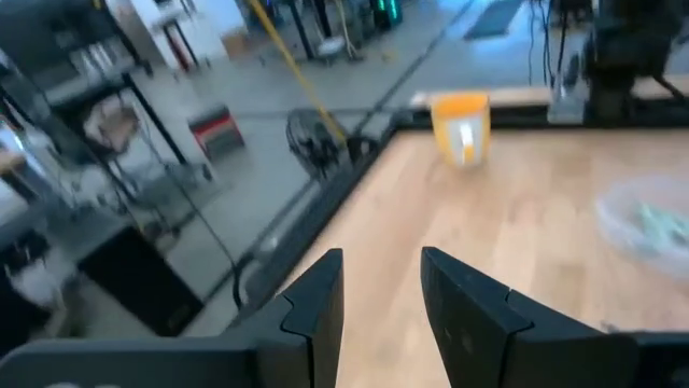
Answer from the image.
Question: Can you see whether the point at column 68, row 237 or the orange cup seen at column 462, row 128 is farther from the camera?
Answer: The point at column 68, row 237

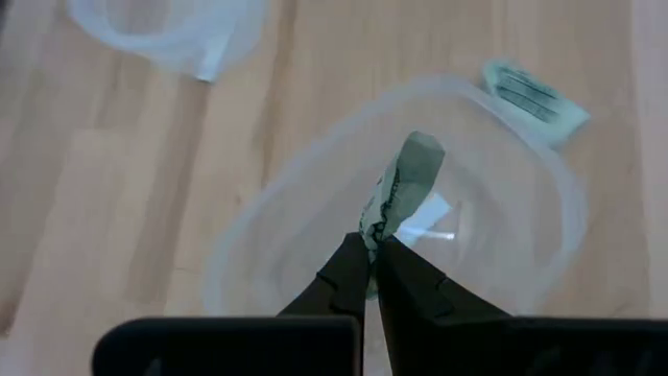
Question: Can you see whether the point at column 245, row 20 or the point at column 574, row 210 is farther from the camera?
Answer: The point at column 245, row 20

